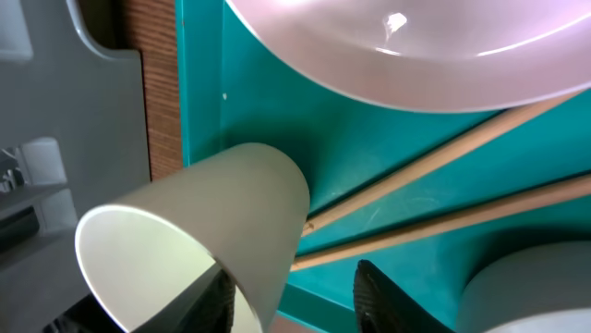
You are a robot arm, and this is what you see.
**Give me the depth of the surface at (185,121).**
From where the picture was taken, the surface at (185,121) is about 6.2 inches away.

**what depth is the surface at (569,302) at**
From the lens, the surface at (569,302) is about 3.6 inches away.

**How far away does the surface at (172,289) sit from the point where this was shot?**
The image puts the surface at (172,289) at a depth of 5.4 inches.

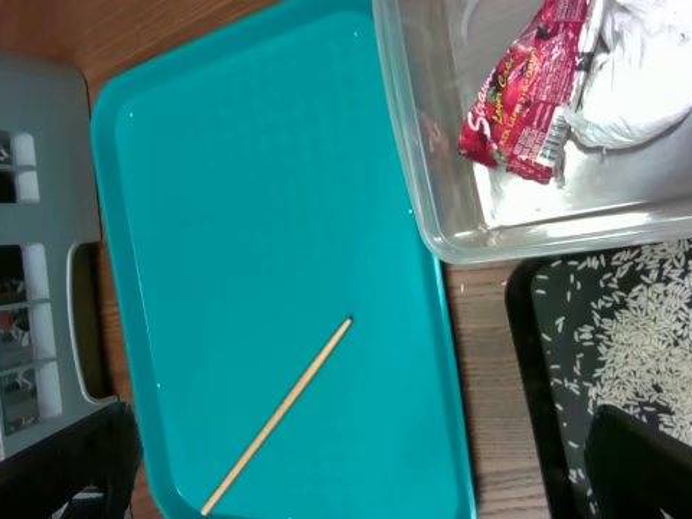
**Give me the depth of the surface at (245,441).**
From where the picture was taken, the surface at (245,441) is about 15.8 inches away.

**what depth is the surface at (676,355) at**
From the lens, the surface at (676,355) is about 10.1 inches away.

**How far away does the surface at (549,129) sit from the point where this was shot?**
The image puts the surface at (549,129) at a depth of 10.2 inches.

